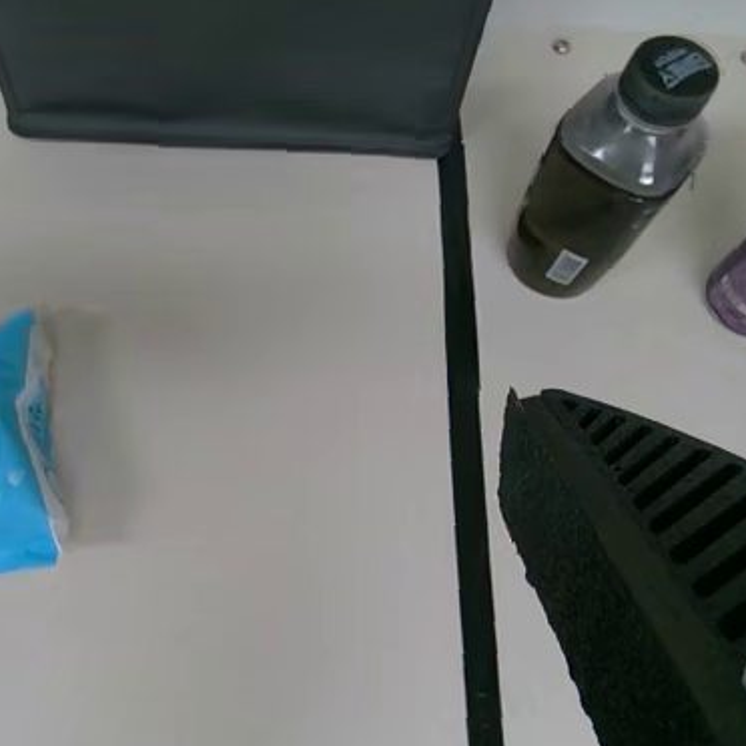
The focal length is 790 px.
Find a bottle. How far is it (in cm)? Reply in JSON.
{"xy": [628, 145], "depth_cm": 37.5}
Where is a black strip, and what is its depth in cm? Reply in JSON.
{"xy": [454, 193], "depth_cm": 52.2}
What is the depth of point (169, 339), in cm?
47.1
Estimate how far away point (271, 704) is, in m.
0.39
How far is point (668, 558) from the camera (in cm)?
7.8
